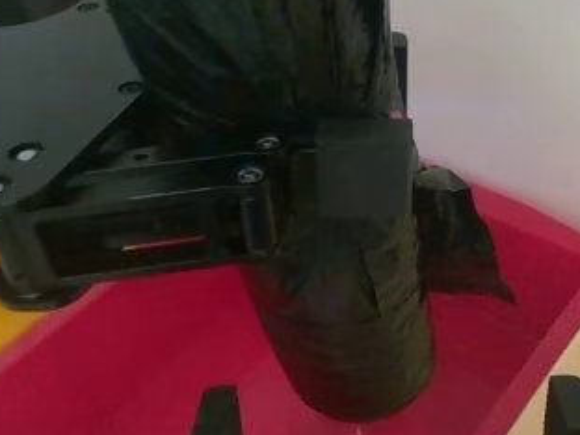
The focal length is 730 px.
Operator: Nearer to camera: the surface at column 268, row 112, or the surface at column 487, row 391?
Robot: surface at column 268, row 112
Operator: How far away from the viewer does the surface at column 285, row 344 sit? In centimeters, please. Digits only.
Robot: 18.1
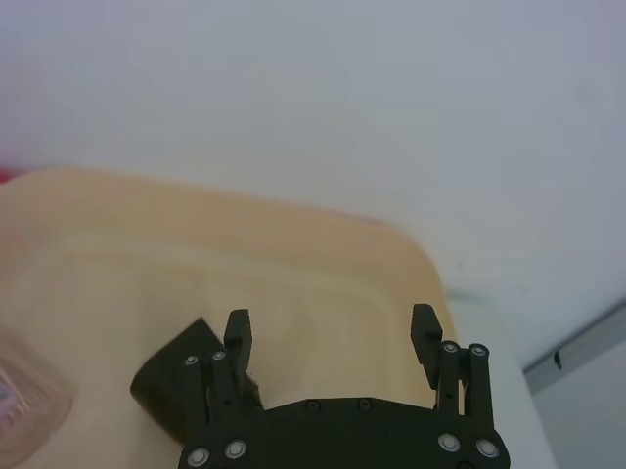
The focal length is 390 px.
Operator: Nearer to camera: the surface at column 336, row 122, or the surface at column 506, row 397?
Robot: surface at column 336, row 122
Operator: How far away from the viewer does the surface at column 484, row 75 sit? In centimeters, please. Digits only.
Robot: 22.6
